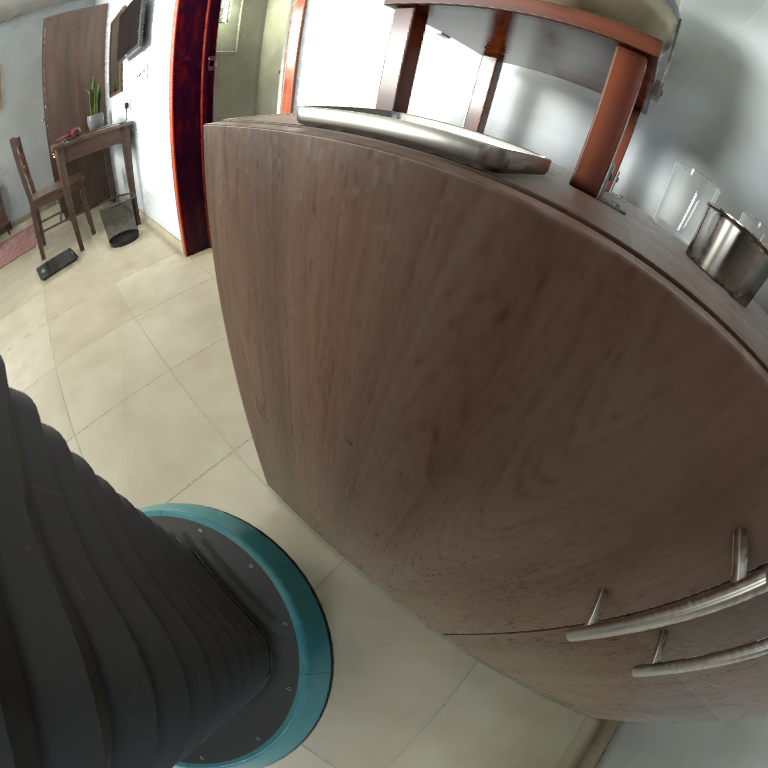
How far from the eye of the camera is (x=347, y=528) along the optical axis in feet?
1.604

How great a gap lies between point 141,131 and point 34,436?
2192 millimetres

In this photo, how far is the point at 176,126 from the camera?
0.957 metres

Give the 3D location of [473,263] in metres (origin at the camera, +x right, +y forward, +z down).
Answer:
(0.040, 0.139, -0.054)

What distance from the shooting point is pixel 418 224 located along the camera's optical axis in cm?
14.5

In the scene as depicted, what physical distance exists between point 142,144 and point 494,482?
2.359 meters

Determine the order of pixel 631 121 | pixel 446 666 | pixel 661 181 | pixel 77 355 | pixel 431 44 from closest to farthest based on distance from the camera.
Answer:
pixel 631 121, pixel 661 181, pixel 431 44, pixel 446 666, pixel 77 355

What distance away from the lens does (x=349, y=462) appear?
338mm

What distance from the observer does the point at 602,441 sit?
0.139m

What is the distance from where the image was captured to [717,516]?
10.2cm

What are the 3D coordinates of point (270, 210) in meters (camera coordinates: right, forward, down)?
(-0.081, 0.207, -0.124)

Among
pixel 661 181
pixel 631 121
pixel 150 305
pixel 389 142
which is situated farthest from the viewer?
pixel 150 305

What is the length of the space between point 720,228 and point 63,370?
5.510 feet

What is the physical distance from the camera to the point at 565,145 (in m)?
0.358

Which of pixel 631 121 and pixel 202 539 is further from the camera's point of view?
pixel 202 539

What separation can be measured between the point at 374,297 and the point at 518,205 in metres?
0.101

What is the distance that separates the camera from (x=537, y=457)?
173 mm

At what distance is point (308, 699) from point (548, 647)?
1.201 feet

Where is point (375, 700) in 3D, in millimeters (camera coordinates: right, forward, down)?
(-19, 497, 694)

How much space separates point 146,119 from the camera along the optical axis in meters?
1.077

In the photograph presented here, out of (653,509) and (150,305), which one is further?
(150,305)

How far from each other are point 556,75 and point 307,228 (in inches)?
16.28

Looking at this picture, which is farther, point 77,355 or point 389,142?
point 77,355
